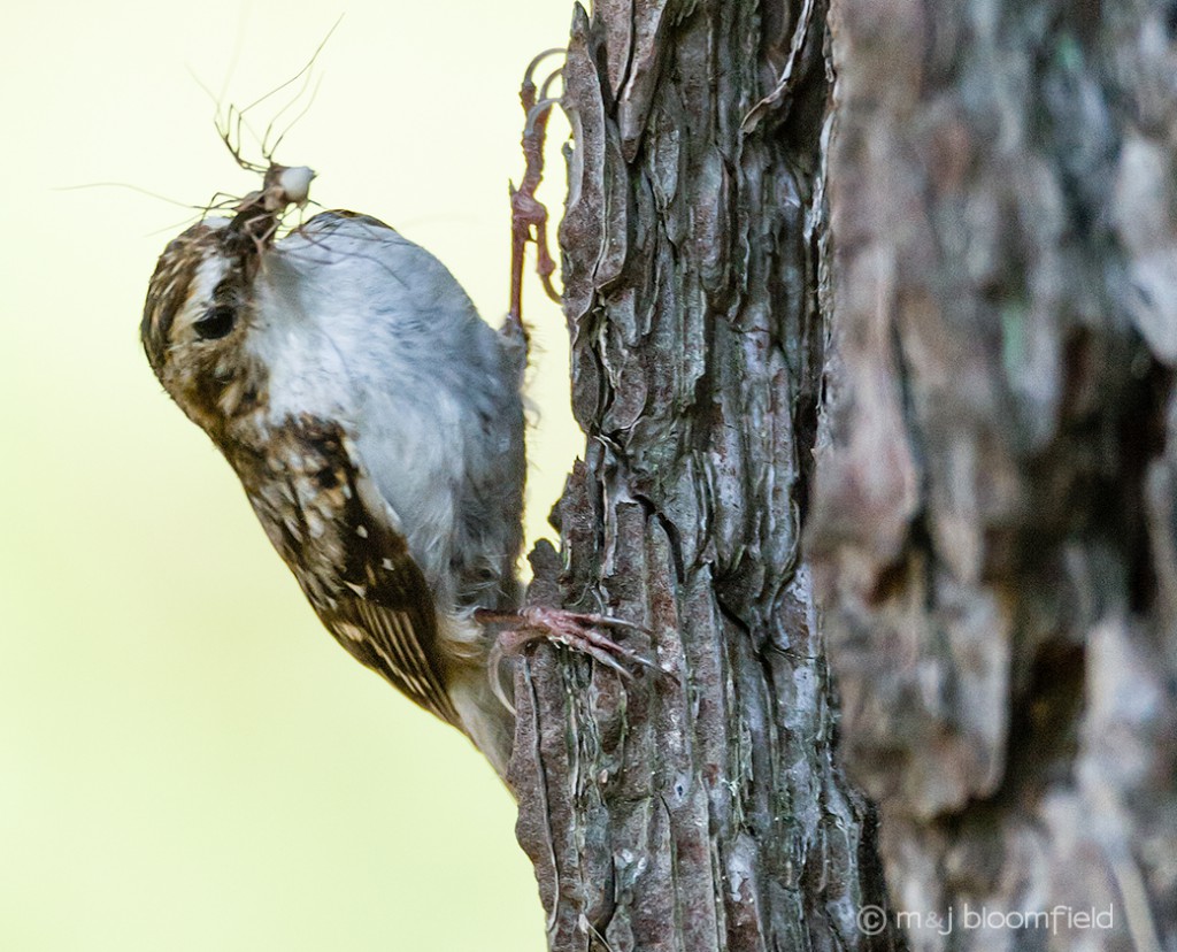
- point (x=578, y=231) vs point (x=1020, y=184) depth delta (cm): 6.0
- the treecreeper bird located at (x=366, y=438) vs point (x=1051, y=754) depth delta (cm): 8.9
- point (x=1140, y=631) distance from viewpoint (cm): 18.0
